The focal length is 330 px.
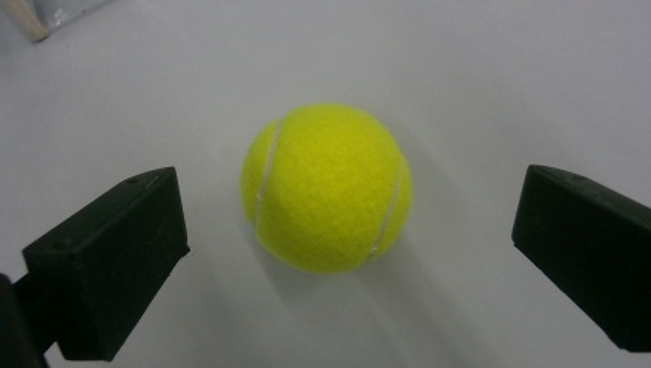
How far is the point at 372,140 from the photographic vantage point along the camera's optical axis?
0.112 meters

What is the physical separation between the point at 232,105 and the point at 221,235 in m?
0.074

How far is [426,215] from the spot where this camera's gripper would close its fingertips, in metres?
0.064

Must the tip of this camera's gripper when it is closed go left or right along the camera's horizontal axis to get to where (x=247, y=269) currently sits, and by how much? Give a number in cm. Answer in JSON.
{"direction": "left", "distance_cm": 4.5}

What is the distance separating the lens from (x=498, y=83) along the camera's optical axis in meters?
0.184

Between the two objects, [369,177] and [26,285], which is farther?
[369,177]

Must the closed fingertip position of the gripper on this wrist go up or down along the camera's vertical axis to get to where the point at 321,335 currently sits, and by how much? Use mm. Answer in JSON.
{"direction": "down", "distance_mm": 60}

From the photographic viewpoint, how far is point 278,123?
0.120m

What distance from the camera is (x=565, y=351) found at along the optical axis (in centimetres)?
13.9

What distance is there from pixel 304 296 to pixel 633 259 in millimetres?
119

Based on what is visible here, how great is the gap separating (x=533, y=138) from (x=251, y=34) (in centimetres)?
17.1

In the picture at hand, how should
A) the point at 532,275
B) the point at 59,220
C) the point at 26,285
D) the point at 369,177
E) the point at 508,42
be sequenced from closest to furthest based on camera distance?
1. the point at 26,285
2. the point at 369,177
3. the point at 532,275
4. the point at 59,220
5. the point at 508,42

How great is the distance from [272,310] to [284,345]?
16mm

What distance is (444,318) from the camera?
5.77 inches

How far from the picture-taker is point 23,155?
0.601ft

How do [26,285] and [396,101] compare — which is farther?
[396,101]

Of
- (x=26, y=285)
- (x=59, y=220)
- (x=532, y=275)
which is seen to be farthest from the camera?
(x=59, y=220)

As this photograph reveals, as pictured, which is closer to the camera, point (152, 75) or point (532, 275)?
point (532, 275)

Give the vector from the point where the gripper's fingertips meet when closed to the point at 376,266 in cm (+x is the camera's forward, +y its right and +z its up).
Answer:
(4.3, 1.5, -3.2)

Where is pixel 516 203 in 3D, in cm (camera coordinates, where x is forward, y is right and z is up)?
(16.2, 9.3, -1.0)

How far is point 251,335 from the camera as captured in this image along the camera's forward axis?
0.489 ft

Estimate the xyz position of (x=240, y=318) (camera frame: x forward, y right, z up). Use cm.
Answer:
(15.2, -3.9, -6.1)

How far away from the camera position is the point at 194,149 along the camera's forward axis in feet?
0.589

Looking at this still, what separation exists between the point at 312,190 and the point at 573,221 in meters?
0.067

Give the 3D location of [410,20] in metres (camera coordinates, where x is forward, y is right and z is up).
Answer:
(0.201, 0.052, 0.099)

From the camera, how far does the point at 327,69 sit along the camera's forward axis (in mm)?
192

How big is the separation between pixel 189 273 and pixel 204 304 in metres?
0.016
